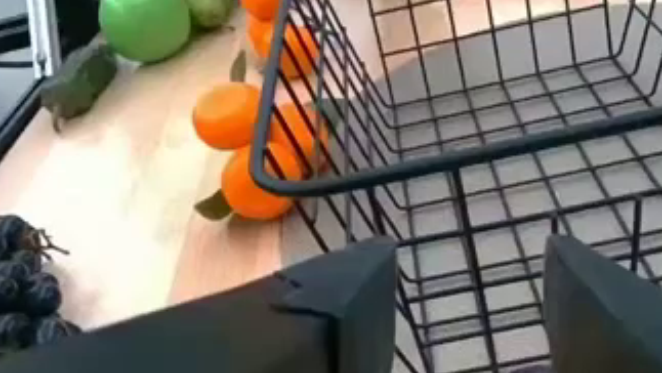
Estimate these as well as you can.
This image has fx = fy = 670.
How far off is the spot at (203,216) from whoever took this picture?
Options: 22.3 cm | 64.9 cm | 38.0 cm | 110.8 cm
38.0 cm
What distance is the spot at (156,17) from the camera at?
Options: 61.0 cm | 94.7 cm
61.0 cm
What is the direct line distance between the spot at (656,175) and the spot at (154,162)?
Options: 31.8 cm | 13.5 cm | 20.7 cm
31.8 cm
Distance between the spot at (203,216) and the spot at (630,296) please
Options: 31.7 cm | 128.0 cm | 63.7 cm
31.7 cm
